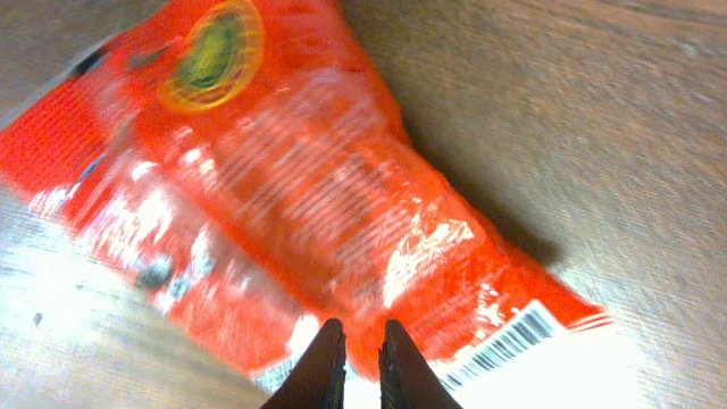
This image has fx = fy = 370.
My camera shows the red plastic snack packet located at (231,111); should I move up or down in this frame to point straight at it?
Up.
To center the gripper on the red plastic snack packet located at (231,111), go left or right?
Left.
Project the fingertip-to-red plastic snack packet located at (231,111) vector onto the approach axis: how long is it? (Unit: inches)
Approx. 1.1 inches.
